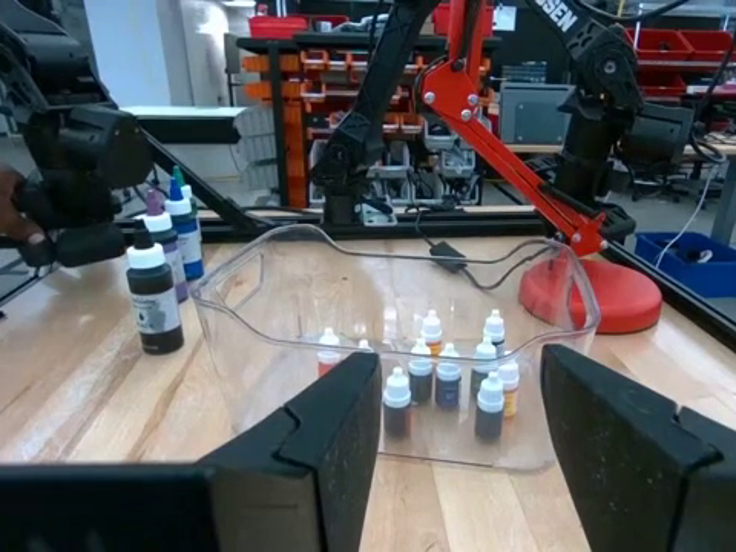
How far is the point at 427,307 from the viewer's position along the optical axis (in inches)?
16.38

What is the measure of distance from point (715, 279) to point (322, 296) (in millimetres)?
2866

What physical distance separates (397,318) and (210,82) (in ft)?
17.152

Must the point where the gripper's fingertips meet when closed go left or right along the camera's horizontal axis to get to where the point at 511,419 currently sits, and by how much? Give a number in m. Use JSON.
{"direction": "right", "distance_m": 0.068}

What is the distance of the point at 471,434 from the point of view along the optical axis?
0.997 feet

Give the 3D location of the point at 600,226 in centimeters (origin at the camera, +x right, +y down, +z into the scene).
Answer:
(28.0, -6.0, 56.9)

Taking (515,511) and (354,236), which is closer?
(515,511)

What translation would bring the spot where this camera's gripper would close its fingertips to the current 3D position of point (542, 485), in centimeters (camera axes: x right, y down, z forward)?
(8.8, 11.2, 18.9)

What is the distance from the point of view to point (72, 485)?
3.6cm

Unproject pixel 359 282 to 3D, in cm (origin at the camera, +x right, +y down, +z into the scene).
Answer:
(-0.6, 0.6, 42.2)

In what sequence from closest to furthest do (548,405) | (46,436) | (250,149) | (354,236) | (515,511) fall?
(548,405) → (515,511) → (46,436) → (354,236) → (250,149)

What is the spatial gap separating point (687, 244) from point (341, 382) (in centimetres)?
331.9

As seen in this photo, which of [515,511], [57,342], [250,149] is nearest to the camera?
[515,511]

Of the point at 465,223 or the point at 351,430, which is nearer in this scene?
the point at 351,430

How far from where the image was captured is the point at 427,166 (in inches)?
99.89

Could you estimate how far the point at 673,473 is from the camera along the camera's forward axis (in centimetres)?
5.6

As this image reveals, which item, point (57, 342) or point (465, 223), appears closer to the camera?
point (57, 342)

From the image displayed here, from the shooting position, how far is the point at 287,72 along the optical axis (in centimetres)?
249.9

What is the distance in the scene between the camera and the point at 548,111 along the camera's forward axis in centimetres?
235.0

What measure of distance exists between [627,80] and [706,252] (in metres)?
2.756

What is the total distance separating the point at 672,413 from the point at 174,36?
551.2 centimetres

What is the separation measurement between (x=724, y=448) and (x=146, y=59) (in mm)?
5568

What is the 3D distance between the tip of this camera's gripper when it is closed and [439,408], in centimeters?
20.5

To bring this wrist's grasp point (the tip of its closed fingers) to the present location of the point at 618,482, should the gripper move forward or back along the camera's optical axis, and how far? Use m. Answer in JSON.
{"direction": "back", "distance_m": 0.038}

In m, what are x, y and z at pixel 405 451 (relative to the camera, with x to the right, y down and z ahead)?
(0.025, 0.115, 0.322)

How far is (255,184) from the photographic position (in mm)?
3102

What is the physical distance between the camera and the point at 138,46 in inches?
187.38
